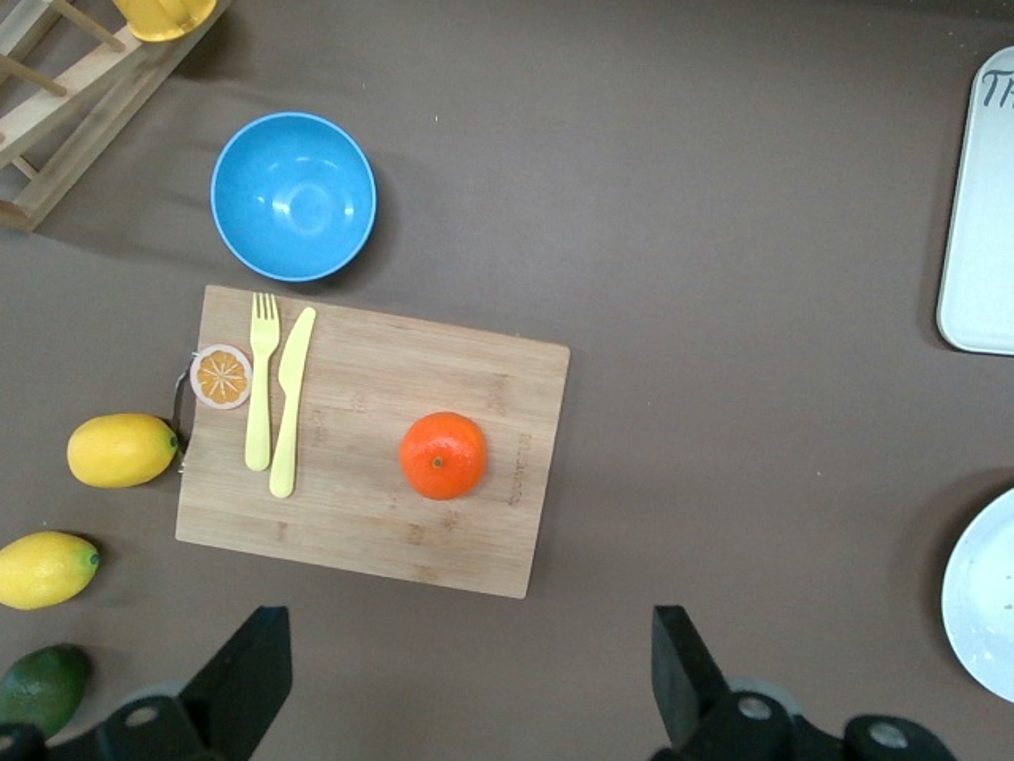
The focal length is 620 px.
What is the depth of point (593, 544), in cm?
57.6
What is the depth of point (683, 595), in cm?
58.0
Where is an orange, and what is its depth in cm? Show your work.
Position in the image: (441, 452)
Edges: (400, 455), (485, 455)
Apparent size = 485 - 400 = 85 px
Physical size ≈ 7.1 cm
Distance = focal length · physical size / apparent size = 620 · 7.1 / 85 = 51.8 cm
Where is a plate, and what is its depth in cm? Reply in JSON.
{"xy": [979, 566], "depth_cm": 56.5}
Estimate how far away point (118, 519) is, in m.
0.573
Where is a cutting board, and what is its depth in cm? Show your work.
Position in the image: (382, 371)
Edges: (194, 411), (549, 474)
Apparent size = √((549 - 194)² + (474 - 411)²) = 361 px
Physical size ≈ 32.6 cm
Distance = focal length · physical size / apparent size = 620 · 32.6 / 361 = 56.0 cm
